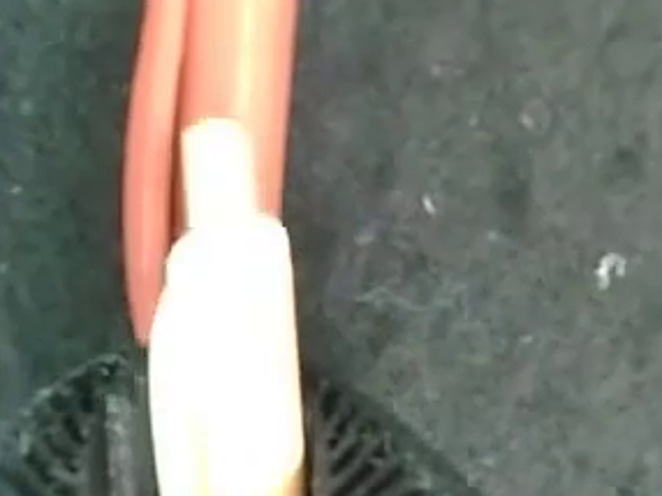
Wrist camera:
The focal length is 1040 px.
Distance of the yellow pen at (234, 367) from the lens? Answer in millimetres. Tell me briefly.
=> It's roughly 112 millimetres from the lens.
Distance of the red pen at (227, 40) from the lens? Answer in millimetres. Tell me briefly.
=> It's roughly 111 millimetres from the lens.
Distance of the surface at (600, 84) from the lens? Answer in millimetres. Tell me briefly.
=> It's roughly 119 millimetres from the lens.
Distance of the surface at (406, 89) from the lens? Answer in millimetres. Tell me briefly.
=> It's roughly 120 millimetres from the lens.
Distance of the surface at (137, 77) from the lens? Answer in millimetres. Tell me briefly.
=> It's roughly 116 millimetres from the lens.
